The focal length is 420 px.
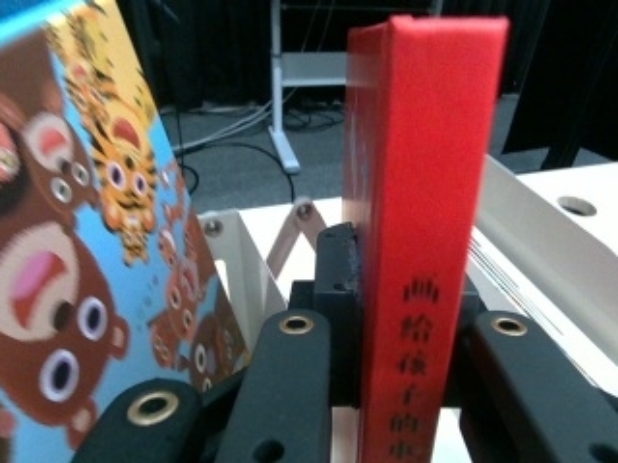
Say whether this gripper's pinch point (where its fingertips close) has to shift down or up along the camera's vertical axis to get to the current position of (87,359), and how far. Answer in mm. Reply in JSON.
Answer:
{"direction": "down", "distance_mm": 27}

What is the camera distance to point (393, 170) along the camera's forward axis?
2.05 inches

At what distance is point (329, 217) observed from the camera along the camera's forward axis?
1.580 ft

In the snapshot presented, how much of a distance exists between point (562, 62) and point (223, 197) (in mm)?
1351

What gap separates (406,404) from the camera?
6.7cm

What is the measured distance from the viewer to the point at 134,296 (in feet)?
0.47

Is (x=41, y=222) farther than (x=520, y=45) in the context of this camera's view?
No

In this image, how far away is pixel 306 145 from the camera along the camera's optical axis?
2048 mm

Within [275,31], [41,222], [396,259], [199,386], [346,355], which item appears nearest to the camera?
[396,259]

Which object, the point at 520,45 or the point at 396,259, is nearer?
the point at 396,259

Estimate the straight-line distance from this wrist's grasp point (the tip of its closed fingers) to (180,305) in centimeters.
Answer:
10.0

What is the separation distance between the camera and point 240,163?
74.59 inches

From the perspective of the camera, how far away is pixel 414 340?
63 mm

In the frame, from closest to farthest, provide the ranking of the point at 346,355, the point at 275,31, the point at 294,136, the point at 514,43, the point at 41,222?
the point at 346,355 → the point at 41,222 → the point at 275,31 → the point at 294,136 → the point at 514,43

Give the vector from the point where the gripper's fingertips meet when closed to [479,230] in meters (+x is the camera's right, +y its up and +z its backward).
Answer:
(0.092, 0.008, -0.150)

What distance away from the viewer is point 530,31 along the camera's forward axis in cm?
237.3

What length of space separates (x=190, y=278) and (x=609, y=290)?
192 millimetres

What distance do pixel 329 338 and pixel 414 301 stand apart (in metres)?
0.02

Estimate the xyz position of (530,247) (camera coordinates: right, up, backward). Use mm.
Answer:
(124, -9, -225)

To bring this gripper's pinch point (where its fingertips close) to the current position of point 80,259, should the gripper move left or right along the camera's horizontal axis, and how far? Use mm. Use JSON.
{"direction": "left", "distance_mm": 80}

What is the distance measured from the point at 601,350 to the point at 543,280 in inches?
1.71

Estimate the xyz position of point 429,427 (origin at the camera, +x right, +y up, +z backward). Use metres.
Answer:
(0.020, -0.033, -0.069)

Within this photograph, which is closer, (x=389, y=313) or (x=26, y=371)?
(x=389, y=313)

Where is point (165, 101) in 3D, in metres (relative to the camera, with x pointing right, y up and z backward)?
(-0.717, 0.654, -2.157)

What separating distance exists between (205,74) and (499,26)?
2.34 m

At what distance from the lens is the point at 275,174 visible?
182.5 centimetres

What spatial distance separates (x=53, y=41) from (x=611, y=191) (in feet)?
2.14
